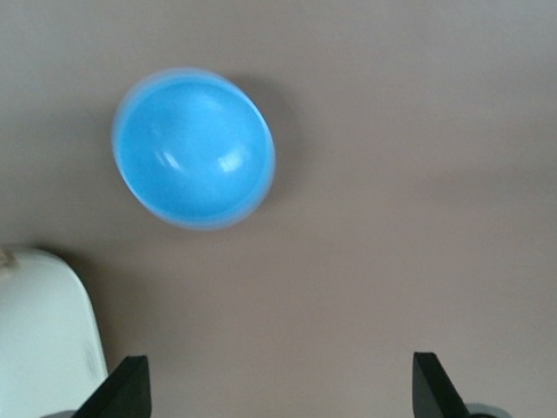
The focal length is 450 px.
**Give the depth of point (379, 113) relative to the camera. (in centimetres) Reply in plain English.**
Its depth is about 42.7 cm.

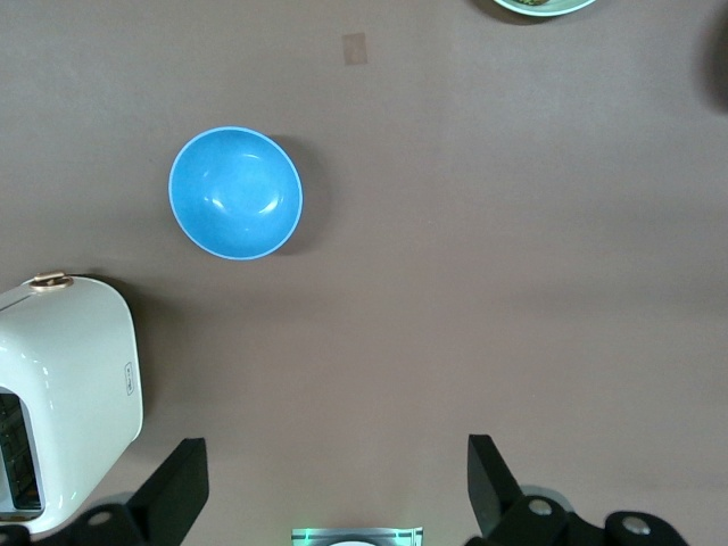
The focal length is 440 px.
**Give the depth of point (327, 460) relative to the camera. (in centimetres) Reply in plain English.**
Its depth is about 61.4 cm.

